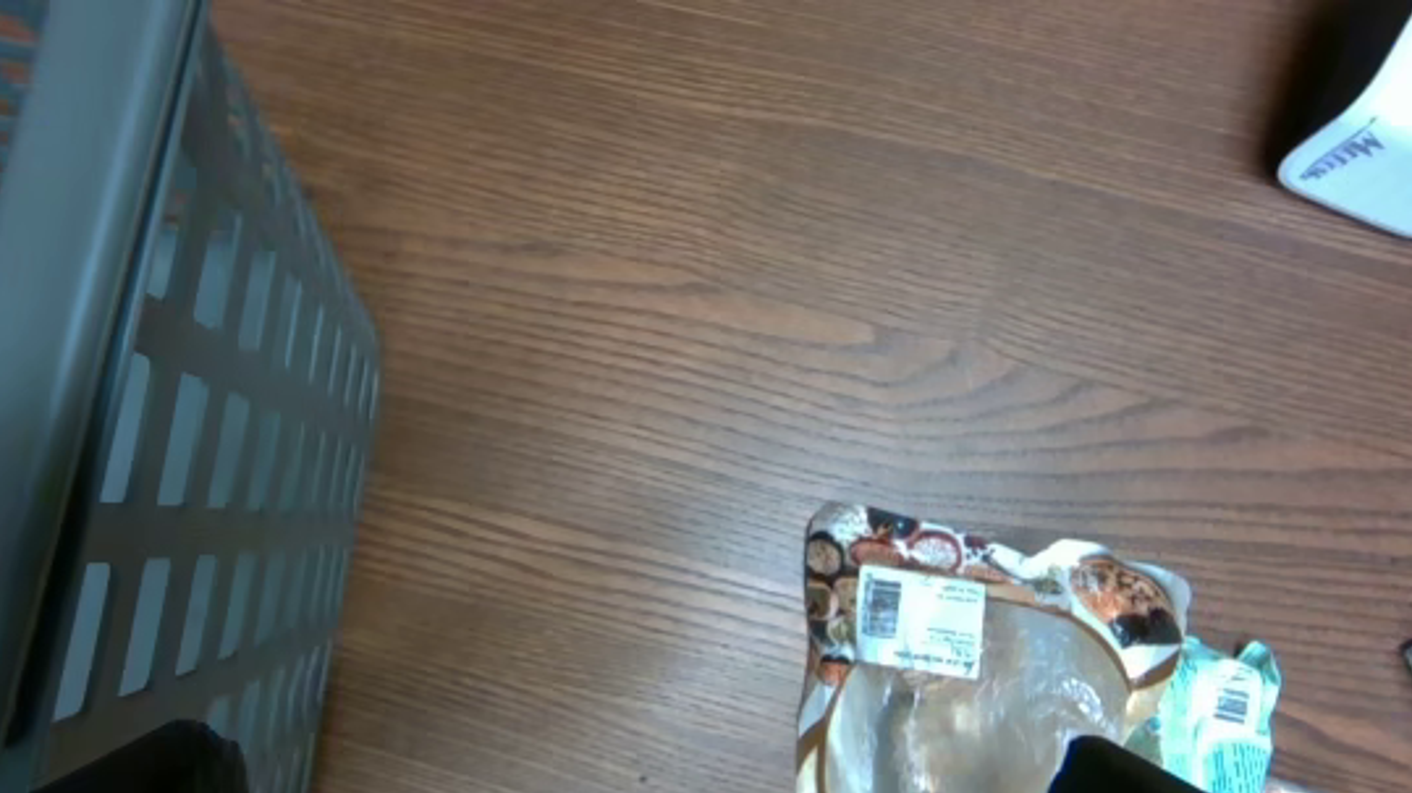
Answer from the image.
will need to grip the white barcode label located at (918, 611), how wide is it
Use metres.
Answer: Roughly 0.048 m
